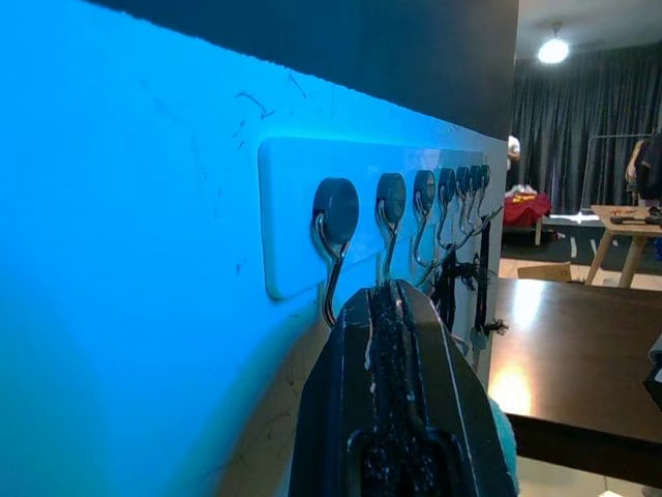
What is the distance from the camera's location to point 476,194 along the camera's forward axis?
1.005 feet

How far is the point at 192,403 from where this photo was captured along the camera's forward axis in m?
0.080

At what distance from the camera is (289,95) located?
0.321 feet

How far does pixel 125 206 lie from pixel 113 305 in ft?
0.051

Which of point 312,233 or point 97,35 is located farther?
point 312,233

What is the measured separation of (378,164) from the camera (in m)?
0.141

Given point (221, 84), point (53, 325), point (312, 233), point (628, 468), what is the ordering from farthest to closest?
point (628, 468) → point (312, 233) → point (221, 84) → point (53, 325)

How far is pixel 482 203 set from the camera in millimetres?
334

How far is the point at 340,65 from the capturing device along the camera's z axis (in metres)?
0.120

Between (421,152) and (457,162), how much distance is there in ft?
0.241

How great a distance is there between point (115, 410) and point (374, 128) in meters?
0.113

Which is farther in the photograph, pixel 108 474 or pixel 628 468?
pixel 628 468

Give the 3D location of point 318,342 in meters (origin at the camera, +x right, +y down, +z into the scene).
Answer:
(-0.004, 0.026, 0.118)

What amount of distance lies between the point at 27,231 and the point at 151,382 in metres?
0.032

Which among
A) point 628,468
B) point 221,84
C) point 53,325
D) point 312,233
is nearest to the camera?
point 53,325

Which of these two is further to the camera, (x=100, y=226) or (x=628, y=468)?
(x=628, y=468)

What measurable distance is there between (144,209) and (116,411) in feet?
0.108

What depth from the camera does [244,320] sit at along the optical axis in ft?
0.296

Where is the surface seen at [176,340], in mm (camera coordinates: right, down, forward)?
(-28, 16, 75)

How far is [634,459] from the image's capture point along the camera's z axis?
1.552 feet

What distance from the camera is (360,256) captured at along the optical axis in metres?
0.134

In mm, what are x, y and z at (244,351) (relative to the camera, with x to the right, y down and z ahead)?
(-19, 23, 91)

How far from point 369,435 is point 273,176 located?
0.056m
